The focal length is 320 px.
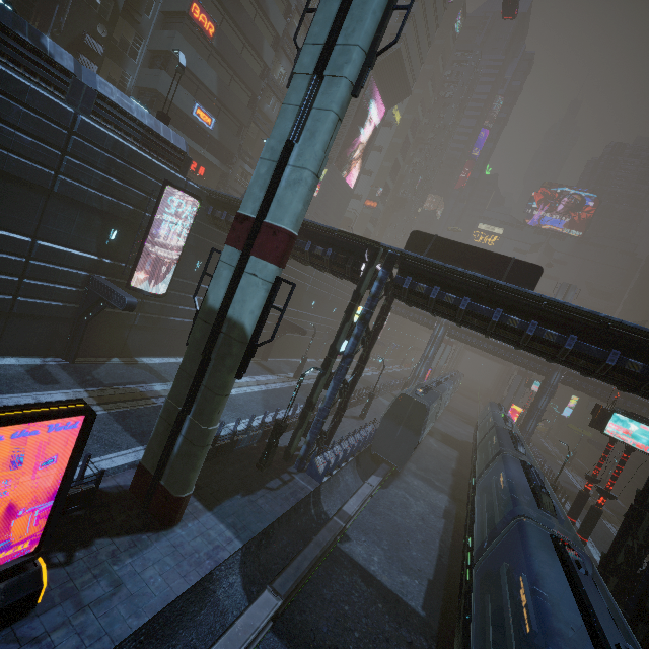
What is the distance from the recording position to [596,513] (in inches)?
715

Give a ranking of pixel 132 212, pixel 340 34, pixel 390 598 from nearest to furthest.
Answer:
pixel 340 34
pixel 390 598
pixel 132 212

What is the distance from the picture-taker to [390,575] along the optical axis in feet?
46.1

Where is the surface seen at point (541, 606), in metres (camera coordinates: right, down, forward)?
(5.24, 6.84, 7.86)

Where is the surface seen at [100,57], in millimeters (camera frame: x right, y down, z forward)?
(-15622, -18669, 22672)

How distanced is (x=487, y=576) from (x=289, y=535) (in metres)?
7.35

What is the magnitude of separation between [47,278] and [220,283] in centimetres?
1161

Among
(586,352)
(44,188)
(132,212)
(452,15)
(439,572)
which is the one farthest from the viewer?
(452,15)

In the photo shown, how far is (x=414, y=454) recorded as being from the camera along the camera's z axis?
28.9 m

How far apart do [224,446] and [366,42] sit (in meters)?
16.0

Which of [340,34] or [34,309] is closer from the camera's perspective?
[340,34]

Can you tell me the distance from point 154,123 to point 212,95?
48.1ft

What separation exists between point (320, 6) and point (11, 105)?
12454mm

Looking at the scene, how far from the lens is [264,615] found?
31.2ft

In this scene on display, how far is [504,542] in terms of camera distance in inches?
431

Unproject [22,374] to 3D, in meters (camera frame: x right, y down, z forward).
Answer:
(-13.95, 2.32, 15.01)

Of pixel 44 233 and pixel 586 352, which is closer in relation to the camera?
pixel 586 352

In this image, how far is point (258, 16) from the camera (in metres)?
29.6

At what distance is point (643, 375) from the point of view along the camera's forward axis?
11719mm

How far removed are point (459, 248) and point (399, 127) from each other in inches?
2891

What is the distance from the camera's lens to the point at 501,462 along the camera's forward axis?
720 inches

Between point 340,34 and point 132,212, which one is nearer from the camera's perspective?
point 340,34

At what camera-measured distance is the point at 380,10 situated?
899cm
